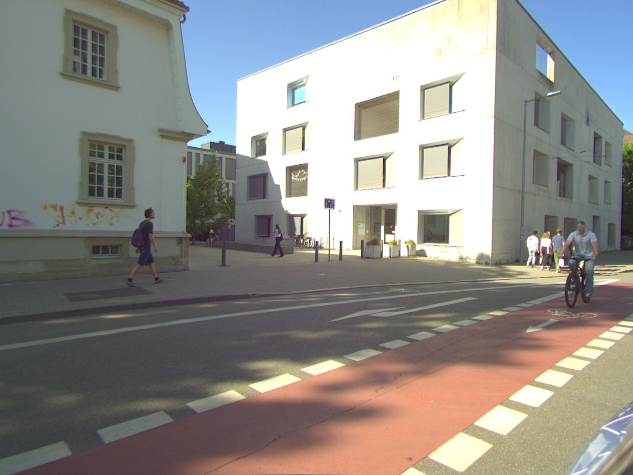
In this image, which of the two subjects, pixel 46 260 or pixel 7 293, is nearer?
pixel 7 293

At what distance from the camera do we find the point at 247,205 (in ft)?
117

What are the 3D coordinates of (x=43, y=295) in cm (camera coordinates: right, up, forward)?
(-570, -116, 797)

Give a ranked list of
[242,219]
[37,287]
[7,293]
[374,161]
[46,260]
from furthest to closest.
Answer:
[242,219] > [374,161] > [46,260] > [37,287] > [7,293]

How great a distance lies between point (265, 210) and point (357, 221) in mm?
10102

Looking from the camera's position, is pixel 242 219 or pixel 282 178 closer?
pixel 282 178

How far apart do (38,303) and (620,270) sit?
23.6 m

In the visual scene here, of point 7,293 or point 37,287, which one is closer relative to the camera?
point 7,293

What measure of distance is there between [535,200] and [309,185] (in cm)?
1461

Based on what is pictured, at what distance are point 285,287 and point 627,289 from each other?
9844 millimetres

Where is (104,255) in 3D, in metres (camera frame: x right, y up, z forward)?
(-6.09, -0.51, 11.01)

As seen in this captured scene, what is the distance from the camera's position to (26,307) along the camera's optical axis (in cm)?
695

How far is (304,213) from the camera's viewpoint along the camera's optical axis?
30.0 metres

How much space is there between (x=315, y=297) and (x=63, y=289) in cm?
571

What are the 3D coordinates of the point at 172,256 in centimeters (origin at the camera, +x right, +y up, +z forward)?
(-456, -58, 1224)

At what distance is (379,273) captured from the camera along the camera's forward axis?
1420cm

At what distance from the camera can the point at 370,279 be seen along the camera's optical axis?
1273cm

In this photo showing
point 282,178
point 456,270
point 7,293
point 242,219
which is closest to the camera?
point 7,293

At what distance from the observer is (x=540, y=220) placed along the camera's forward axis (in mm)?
24010

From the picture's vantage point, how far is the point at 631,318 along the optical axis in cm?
743

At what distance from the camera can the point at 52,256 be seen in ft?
32.7

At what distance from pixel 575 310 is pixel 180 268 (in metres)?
10.4

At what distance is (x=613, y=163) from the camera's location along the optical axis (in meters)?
36.3
